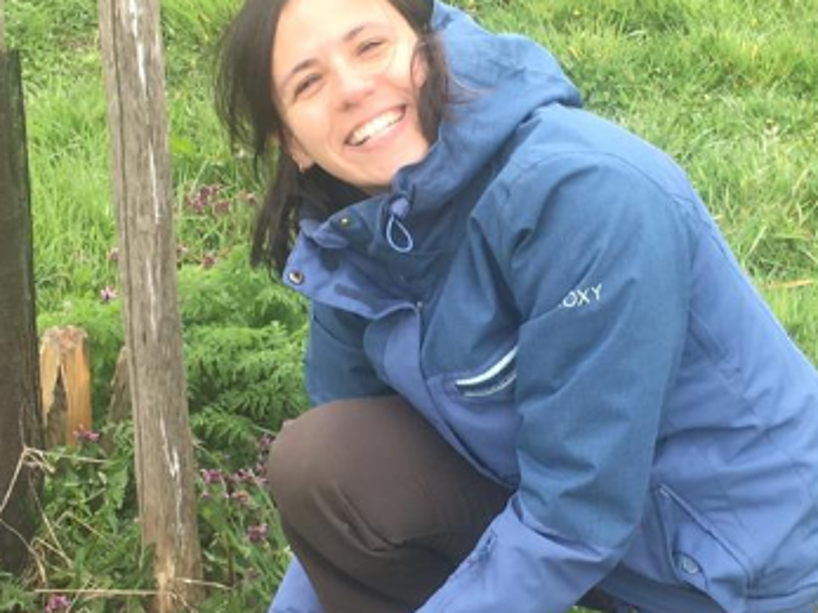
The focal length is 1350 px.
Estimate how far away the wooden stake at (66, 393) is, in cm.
269.3
